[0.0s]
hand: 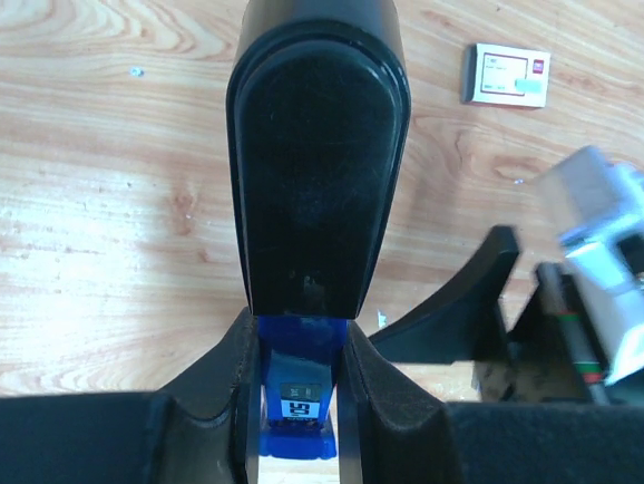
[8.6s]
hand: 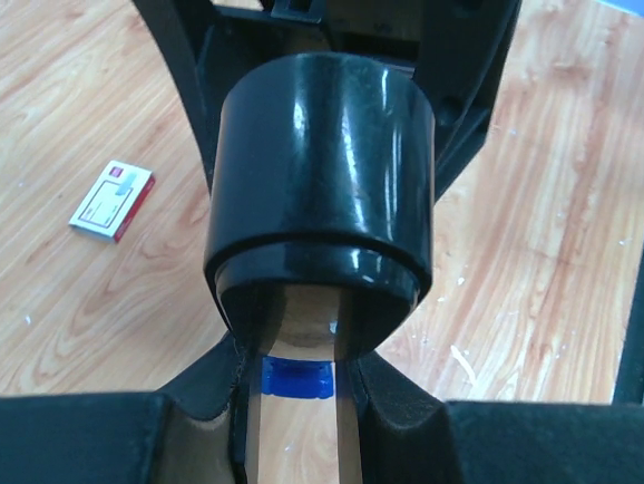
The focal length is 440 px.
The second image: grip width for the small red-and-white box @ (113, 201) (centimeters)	4
